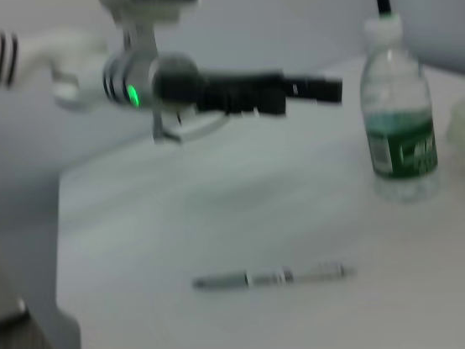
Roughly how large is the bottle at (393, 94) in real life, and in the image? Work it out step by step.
Actual size ≈ 17.5 cm
Endpoints: (380, 17), (413, 201)
Apparent size = √((413 - 380)² + (201 - 17)²) = 187 px
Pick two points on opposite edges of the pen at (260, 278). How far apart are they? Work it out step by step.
Actual size ≈ 14.4 cm
Endpoints: (193, 285), (352, 269)
Apparent size = √((352 - 193)² + (285 - 269)²) = 160 px
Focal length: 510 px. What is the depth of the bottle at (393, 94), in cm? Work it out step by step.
Depth = focal length × actual size / apparent size = 510 × 17.5 / 187 = 47.7 cm
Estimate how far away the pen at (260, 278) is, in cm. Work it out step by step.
Depth = focal length × actual size / apparent size = 510 × 14.4 / 160 = 45.9 cm
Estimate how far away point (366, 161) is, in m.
0.591
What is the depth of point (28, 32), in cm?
77.6
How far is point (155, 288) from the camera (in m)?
0.497
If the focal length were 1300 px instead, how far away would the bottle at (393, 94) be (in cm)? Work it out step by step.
Depth = focal length × actual size / apparent size = 1300 × 17.5 / 187 = 121.7 cm
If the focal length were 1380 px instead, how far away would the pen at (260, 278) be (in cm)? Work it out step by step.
Depth = focal length × actual size / apparent size = 1380 × 14.4 / 160 = 124.2 cm
